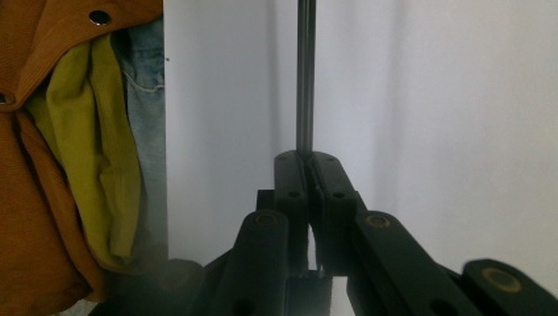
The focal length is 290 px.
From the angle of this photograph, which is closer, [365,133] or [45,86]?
[365,133]

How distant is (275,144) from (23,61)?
19.4 centimetres

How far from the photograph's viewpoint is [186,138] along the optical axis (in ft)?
0.611

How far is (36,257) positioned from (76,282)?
66 mm

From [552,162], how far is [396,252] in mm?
163

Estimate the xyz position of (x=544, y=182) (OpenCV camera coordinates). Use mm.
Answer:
(149, 14, 159)

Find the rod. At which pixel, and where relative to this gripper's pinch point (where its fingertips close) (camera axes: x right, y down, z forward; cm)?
(303, 73), offset (-0.1, -3.4, -1.9)

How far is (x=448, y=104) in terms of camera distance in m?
0.162

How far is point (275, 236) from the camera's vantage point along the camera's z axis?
6.3 centimetres

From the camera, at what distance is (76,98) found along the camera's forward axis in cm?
21.2

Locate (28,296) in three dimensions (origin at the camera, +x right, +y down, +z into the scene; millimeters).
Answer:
(-219, 122, 249)

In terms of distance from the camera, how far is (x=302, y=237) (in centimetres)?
7.4

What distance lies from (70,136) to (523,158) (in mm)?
296

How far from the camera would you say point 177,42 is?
0.179m

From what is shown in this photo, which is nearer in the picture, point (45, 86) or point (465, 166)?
point (465, 166)

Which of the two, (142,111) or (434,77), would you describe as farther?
(142,111)

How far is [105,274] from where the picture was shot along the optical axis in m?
0.286

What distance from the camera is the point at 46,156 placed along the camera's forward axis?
0.705ft
